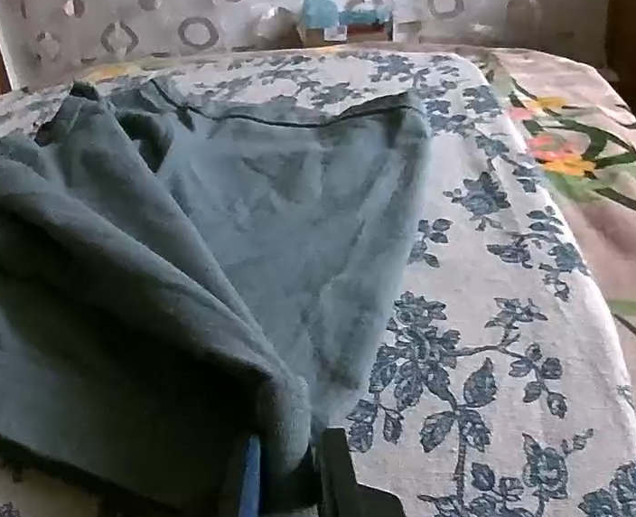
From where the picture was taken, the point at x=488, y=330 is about 157 mm away.
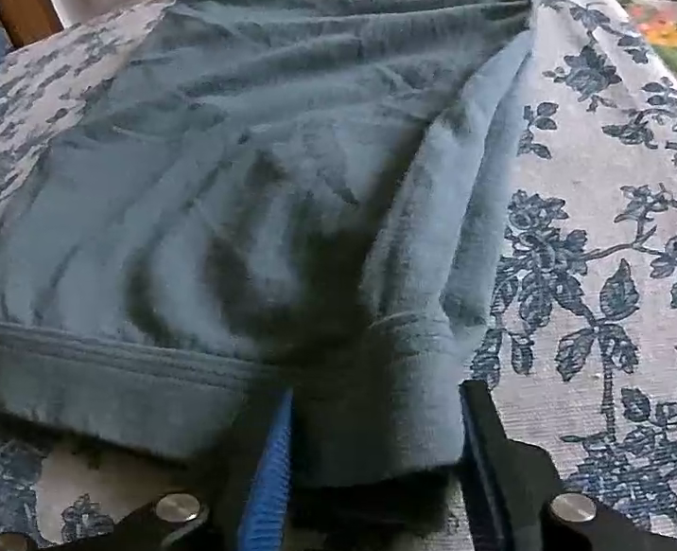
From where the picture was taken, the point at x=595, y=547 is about 68 mm away.
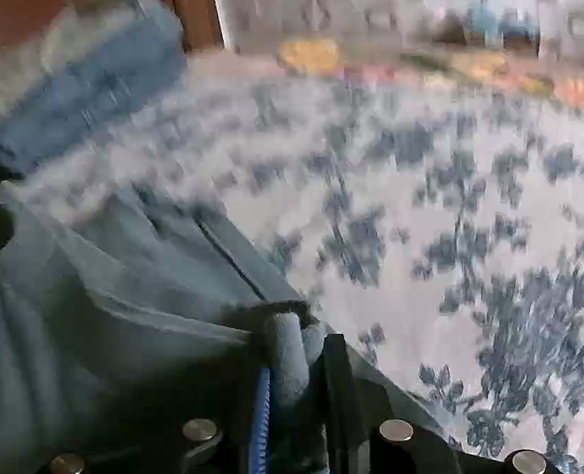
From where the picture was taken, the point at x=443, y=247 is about 238 mm away.
